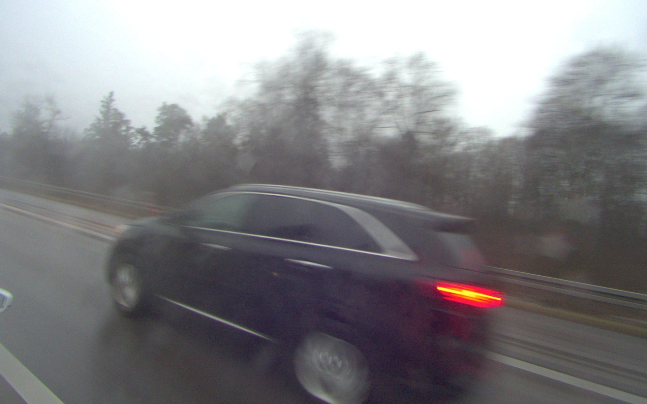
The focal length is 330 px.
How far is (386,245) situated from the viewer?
3.53 metres

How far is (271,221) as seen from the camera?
118 inches

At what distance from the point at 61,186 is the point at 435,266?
37076 millimetres

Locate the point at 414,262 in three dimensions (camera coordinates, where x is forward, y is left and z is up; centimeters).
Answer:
(195, -52, -29)

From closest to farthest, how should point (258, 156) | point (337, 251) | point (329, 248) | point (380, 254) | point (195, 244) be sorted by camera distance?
point (329, 248), point (337, 251), point (195, 244), point (380, 254), point (258, 156)

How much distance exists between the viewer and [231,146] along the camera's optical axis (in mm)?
19995

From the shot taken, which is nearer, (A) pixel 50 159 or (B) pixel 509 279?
(B) pixel 509 279

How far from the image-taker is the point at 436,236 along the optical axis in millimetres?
2250

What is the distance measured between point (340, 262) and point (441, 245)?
86 centimetres

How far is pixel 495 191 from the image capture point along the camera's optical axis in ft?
7.65

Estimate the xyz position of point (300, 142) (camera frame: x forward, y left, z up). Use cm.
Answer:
(2441, 179, 484)

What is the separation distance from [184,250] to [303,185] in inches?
867

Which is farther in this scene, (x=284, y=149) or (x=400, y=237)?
(x=284, y=149)

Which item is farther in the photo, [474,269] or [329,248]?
[329,248]

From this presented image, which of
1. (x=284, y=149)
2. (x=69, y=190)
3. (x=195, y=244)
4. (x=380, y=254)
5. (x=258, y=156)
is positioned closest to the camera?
(x=195, y=244)

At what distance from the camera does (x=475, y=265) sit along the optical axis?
7.42ft

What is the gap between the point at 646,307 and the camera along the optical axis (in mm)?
6654

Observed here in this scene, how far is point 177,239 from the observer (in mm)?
3524

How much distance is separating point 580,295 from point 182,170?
806 inches

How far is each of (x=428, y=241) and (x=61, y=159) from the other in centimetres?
3766

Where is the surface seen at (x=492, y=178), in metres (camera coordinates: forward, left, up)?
(2.34, -1.18, 0.22)

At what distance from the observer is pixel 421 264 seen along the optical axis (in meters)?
2.28

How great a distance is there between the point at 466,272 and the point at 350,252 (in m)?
1.04
